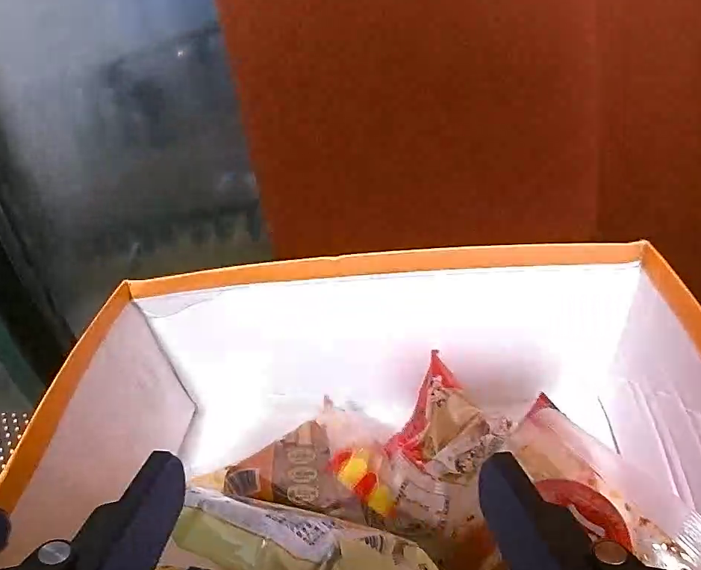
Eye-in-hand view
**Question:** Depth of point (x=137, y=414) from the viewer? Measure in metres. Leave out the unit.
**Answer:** 0.215

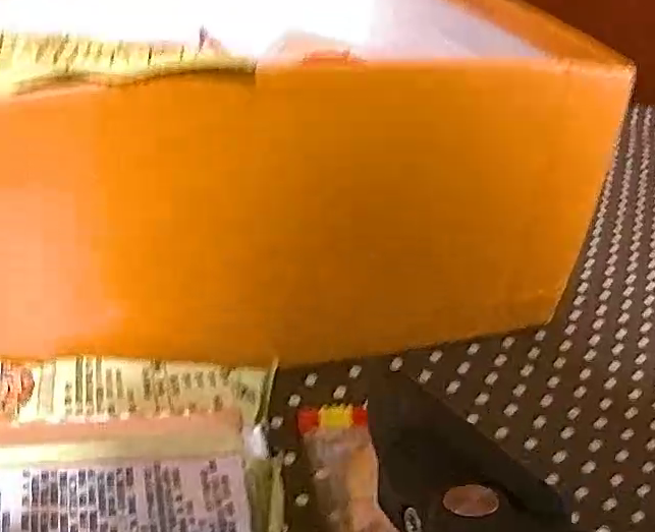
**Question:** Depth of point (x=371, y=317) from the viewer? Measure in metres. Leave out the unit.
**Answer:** 0.223

